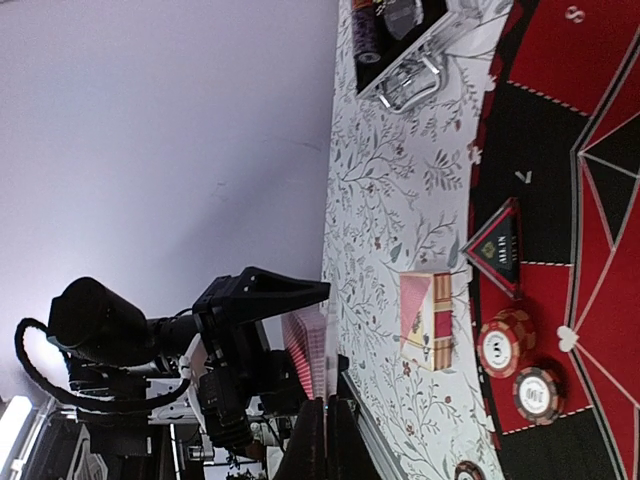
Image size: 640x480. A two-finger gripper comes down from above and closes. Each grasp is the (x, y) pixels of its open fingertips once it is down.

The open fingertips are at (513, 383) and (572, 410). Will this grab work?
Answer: No

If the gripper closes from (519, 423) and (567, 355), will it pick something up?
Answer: Yes

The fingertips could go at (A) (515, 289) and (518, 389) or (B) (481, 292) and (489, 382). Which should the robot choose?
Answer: A

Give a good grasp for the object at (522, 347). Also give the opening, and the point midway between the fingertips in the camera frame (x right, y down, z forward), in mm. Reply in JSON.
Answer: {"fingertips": [[504, 294], [525, 385]], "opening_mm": 67, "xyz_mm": [134, 70, 203]}

